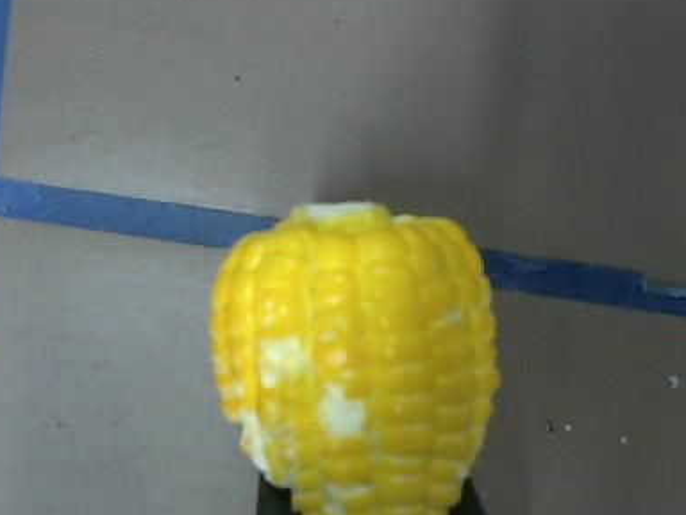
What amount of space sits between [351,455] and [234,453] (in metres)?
0.10

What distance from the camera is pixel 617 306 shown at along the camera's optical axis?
0.715ft

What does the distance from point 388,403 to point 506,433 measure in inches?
3.96

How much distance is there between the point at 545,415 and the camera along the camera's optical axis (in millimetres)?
221

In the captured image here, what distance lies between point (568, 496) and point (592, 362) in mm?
36

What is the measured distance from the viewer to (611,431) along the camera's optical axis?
0.727 ft

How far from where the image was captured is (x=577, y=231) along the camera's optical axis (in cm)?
21.6

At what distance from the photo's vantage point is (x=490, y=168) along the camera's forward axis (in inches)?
8.40

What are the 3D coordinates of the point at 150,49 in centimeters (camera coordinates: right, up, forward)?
(-4.9, 5.3, 20.8)

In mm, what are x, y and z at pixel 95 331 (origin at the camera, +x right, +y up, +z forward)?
(-65, -20, 216)

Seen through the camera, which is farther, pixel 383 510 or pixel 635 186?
pixel 635 186

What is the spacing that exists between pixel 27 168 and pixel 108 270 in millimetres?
34

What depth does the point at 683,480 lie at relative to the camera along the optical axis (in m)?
0.22

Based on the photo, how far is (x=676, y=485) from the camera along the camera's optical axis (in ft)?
0.73

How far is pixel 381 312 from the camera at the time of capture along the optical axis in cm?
13.1

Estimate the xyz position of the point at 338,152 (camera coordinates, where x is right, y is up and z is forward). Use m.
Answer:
(-0.001, 0.027, 0.212)

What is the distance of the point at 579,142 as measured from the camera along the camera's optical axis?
0.699ft

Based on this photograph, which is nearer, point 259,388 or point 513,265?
point 259,388

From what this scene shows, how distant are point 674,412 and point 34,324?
6.60 inches
